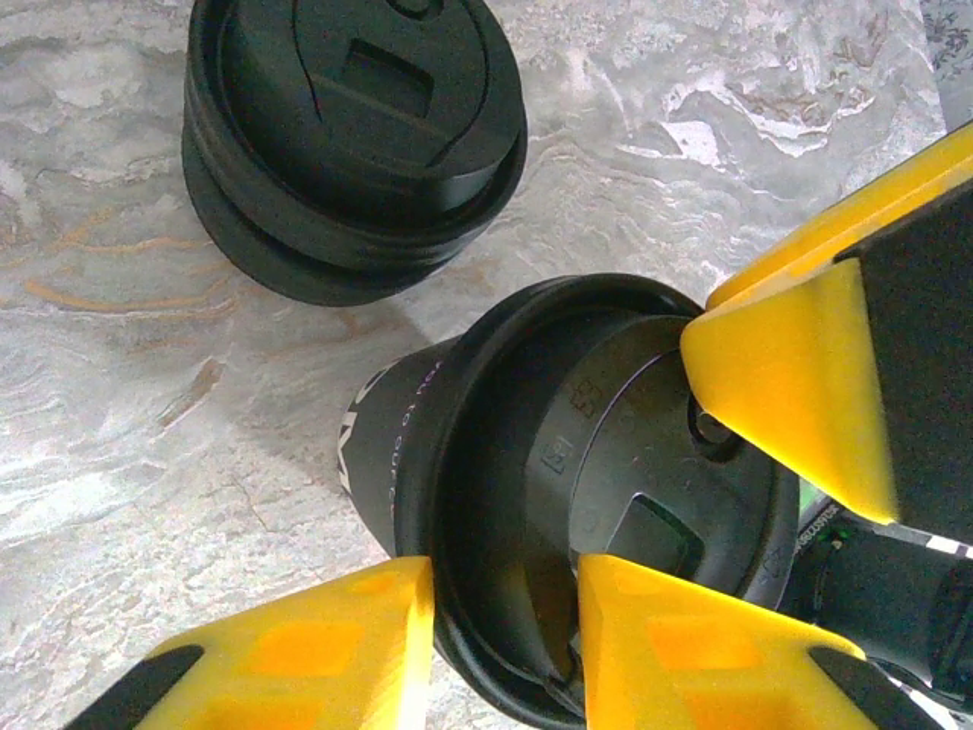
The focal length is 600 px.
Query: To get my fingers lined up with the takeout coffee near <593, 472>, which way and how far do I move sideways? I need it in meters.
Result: right by 0.014 meters
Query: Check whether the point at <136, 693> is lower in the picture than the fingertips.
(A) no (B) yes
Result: B
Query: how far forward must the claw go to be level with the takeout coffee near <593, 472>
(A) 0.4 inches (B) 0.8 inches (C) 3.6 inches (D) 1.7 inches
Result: A
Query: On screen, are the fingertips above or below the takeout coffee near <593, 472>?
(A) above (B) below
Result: B
